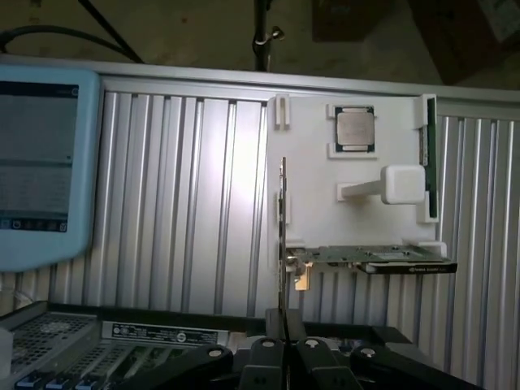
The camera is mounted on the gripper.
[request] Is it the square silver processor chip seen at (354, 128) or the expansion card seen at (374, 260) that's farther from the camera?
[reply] the square silver processor chip
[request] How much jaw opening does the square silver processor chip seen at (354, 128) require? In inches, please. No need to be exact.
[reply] 2 in
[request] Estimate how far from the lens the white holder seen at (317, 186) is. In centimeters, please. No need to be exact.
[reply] Close to 38 cm.
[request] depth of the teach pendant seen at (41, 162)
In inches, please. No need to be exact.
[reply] That's 14 in.
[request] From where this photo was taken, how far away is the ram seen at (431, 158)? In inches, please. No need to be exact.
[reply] Close to 14 in.
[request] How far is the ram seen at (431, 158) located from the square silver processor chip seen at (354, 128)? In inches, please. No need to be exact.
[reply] approx 4 in
